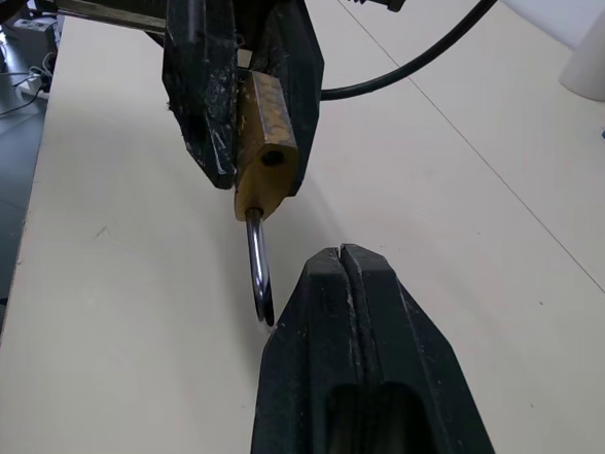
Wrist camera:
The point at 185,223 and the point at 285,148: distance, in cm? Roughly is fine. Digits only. 20
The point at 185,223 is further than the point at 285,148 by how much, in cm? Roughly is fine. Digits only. 19
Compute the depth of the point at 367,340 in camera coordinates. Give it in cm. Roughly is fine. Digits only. 6
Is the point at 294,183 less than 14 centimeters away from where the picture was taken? Yep.
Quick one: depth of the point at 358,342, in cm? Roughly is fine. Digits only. 7
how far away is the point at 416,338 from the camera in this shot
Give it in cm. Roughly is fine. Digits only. 7
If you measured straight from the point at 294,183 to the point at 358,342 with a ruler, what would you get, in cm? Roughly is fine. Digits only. 4
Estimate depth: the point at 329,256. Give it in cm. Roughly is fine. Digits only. 8
